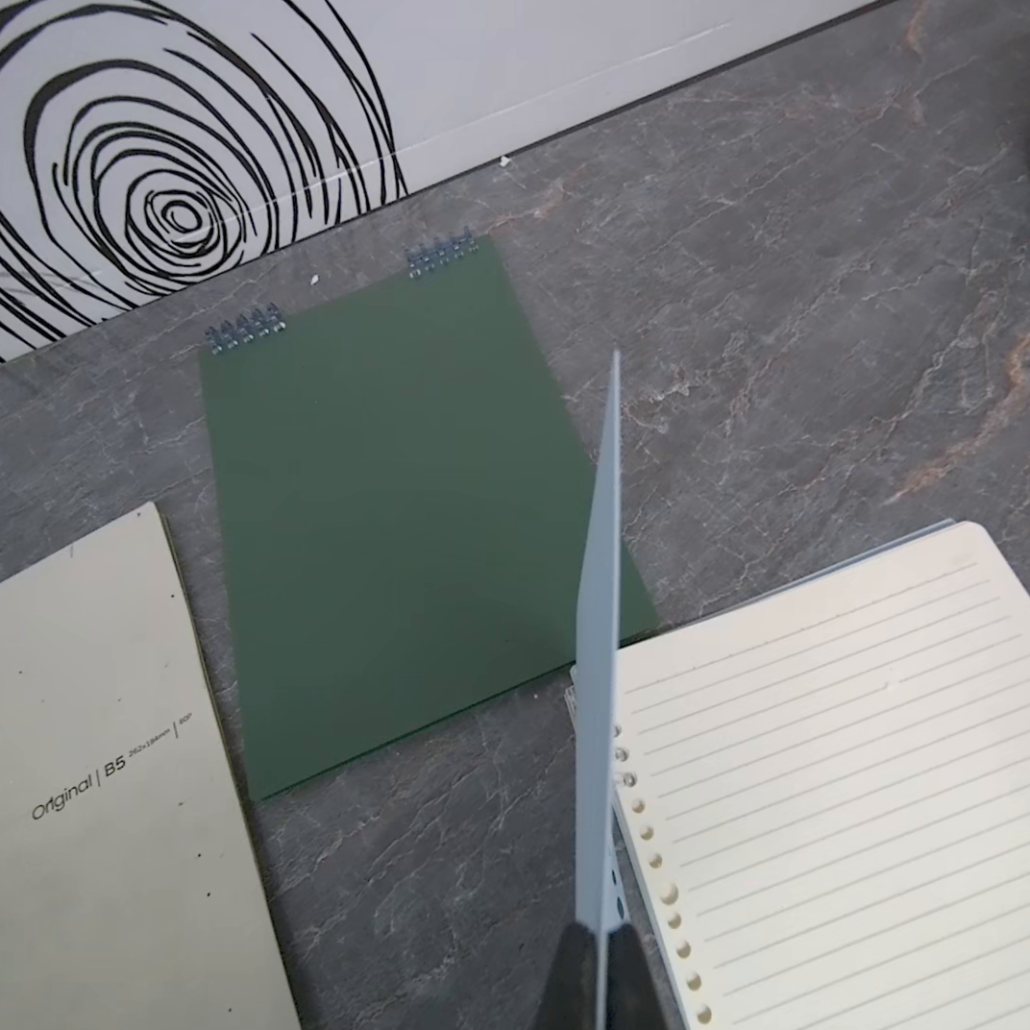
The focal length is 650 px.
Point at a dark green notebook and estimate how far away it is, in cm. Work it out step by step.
Location: (404, 538)
Endpoints: (224, 577), (572, 423)
Span in the image = √((572 - 224)² + (577 - 423)²) = 381 px
Physical span ≈ 18.8 cm
Distance = focal length · physical span / span in the image = 650 · 18.8 / 381 = 32.1 cm
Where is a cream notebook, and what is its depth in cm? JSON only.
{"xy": [17, 797], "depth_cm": 28.2}
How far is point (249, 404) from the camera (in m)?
0.367
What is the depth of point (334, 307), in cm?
39.1
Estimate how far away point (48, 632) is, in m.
0.314
